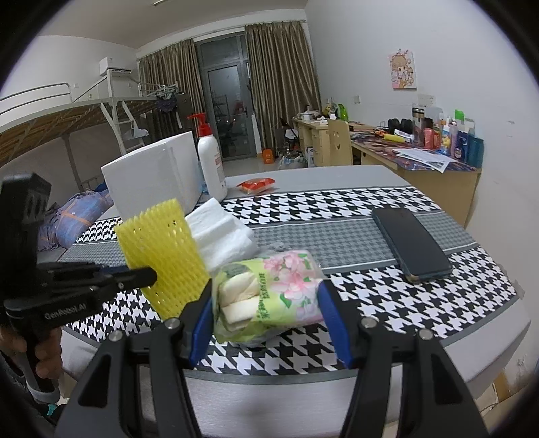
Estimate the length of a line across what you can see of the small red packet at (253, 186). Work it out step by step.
Physical size ≈ 8.1 cm
Edge pixels: (240, 190), (275, 181)
Size in the image = √((275 - 240)² + (190 - 181)²) = 36 px
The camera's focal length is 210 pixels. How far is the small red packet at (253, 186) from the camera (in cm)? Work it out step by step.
Depth = focal length · physical size / size in the image = 210 · 8.1 / 36 = 47.2 cm
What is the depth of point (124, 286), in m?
0.134
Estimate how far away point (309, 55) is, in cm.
267.0
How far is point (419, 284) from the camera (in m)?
0.188
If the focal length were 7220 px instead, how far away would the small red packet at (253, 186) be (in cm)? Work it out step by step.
Depth = focal length · physical size / size in the image = 7220 · 8.1 / 36 = 1624.5 cm
